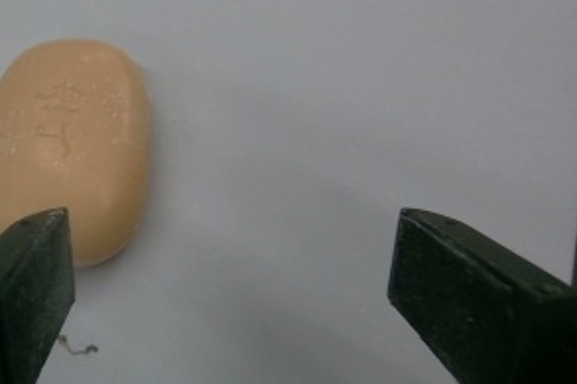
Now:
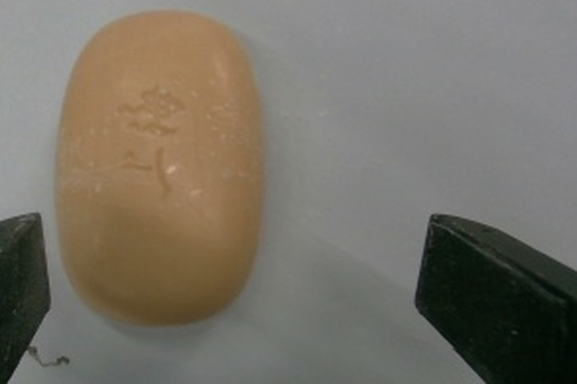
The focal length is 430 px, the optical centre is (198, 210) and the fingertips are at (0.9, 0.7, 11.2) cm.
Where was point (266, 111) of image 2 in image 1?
[160, 116]
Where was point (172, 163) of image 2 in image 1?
[74, 132]
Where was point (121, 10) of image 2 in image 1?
[43, 38]
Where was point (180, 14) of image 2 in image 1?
[88, 39]
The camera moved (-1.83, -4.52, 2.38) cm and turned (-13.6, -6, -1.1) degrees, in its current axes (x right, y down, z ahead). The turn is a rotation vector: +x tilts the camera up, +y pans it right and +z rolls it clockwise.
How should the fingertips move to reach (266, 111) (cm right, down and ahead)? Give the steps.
Match in image 1: (160, 116)
Lens distortion: small
Without the rotation = (160, 116) rotated by (13.6, 6, 1.1) degrees = (207, 1)
Disparity in y = 1 − 111 = -110 px
Pixels from centre = 1 − 210 = -209 px
Depth = (focal length × move down − pixels from centre × move ahead) / disparity = (430 × (-4.52) − (-209) × 2.38) / (-110) = (-1943.6 − (-497.42)) / (-110) = -1446.18 / (-110) = 13.1 cm
Right of the camera = (x − centre x) × depth / focal length = (266 − 198) × 13.1 / 430 = 2.1 cm
Down from the camera = (y − centre y) × depth / focal length = (111 − 210) × 13.1 / 430 = -3.0 cm
Offset = (right, down, depth) − fingertips = (2.1, -3.0, 13.1) − (0.9, 0.7, 11.2) = (1.2, -3.7, 1.9) cm
If I closed now, would that point be between the fingertips? no
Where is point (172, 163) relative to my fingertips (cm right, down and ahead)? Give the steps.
Match in image 1: (74, 132)
Lens distortion: small
Without the rotation = (74, 132) rotated by (13.6, 6, 1.1) degrees = (117, 21)
Disparity in y = 21 − 163 = -142 px
Pixels from centre = 21 − 210 = -189 px
Depth = (focal length × move down − pixels from centre × move ahead) / disparity = (430 × (-4.52) − (-189) × 2.38) / (-142) = (-1943.6 − (-449.82)) / (-142) = -1493.78 / (-142) = 10.5 cm
Right of the camera = (x − centre x) × depth / focal length = (172 − 198) × 10.5 / 430 = -0.6 cm
Down from the camera = (y − centre y) × depth / focal length = (163 − 210) × 10.5 / 430 = -1.1 cm
Offset = (right, down, depth) − fingertips = (-0.6, -1.1, 10.5) − (0.9, 0.7, 11.2) = (-1.5, -1.8, -0.7) cm
If I closed now, would that point be between the fingertips? no
